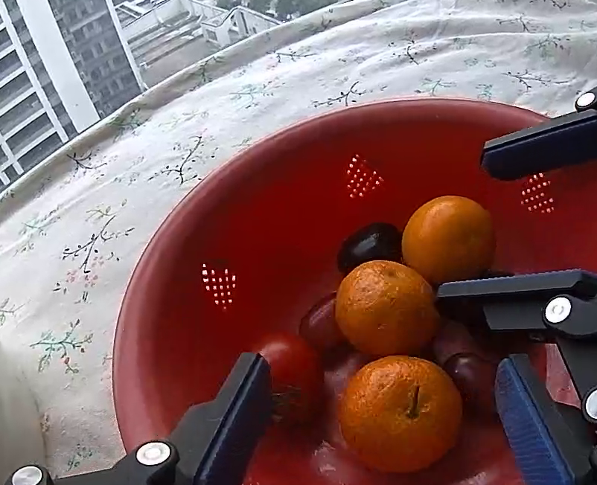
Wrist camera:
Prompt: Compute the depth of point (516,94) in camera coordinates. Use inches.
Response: 11 inches

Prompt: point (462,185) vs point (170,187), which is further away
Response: Point (170,187)

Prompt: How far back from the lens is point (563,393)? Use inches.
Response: 5 inches

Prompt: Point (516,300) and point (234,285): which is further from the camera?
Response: Point (234,285)

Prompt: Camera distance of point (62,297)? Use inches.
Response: 10 inches

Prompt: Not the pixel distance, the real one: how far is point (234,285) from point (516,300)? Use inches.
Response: 4 inches

